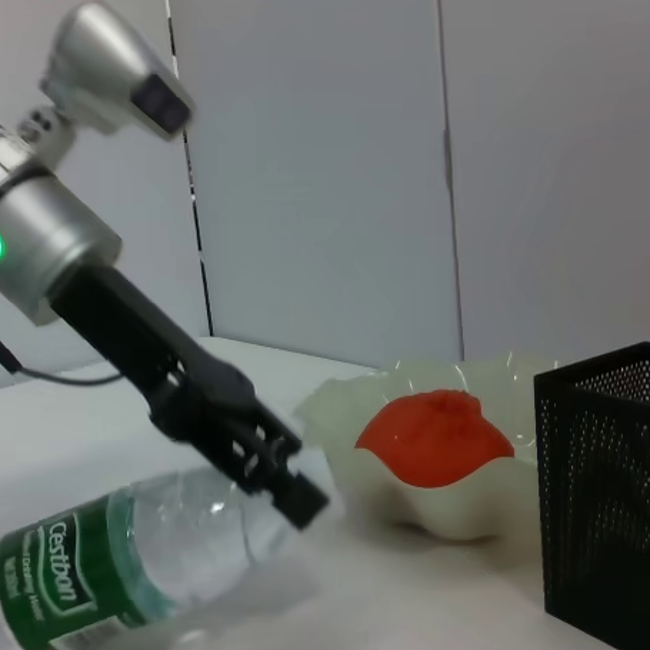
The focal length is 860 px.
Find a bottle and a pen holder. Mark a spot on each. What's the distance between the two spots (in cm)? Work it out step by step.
Bottle: pixel (146, 553), depth: about 35.8 cm
Pen holder: pixel (607, 410), depth: about 33.4 cm
Offset in the image plane: about 19.0 cm
Depth offset = 35.8 - 33.4 = 2.4 cm
Distance = sqrt(offset in the image plane^2 + depth offset^2) = sqrt(19.0^2 + 2.4^2) = 19.2 cm
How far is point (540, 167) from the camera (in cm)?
61.5
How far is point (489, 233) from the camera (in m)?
0.666
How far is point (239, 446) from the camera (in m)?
0.349
